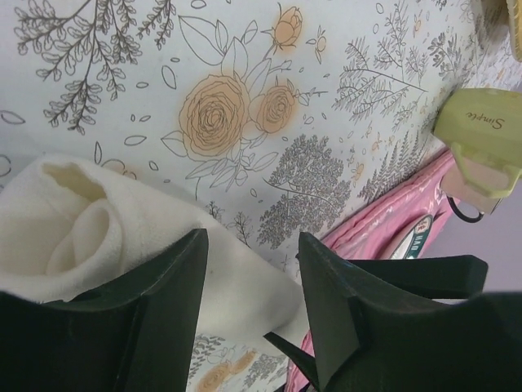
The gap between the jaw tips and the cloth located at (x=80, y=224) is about 7.2 centimeters.
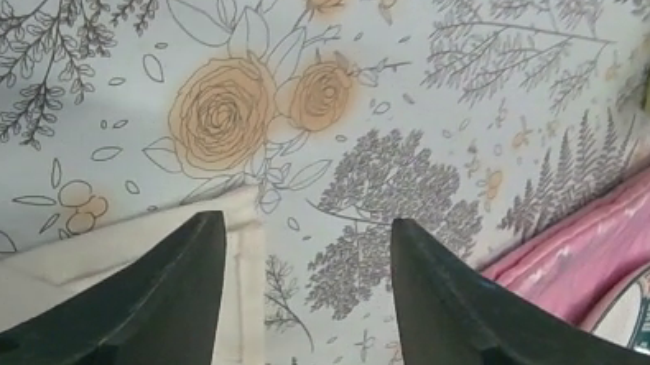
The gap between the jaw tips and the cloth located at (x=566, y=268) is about 30.2 centimeters.
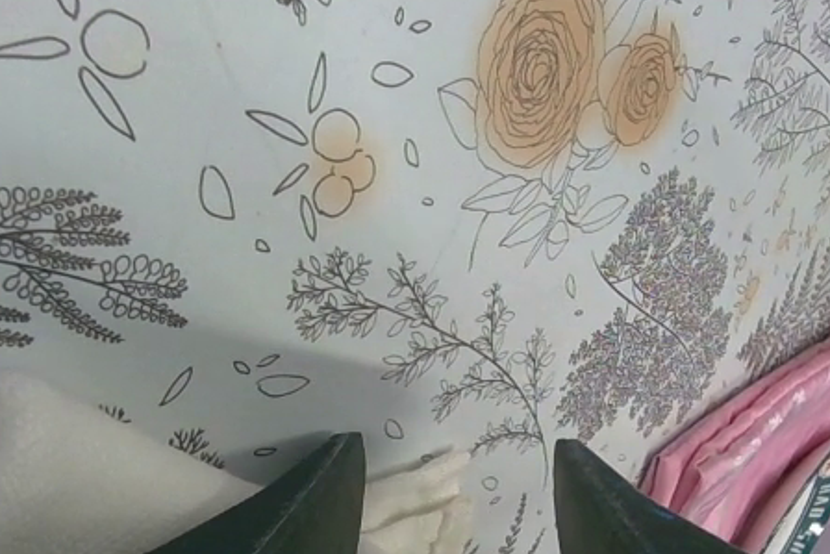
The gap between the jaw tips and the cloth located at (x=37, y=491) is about 7.6 centimeters.
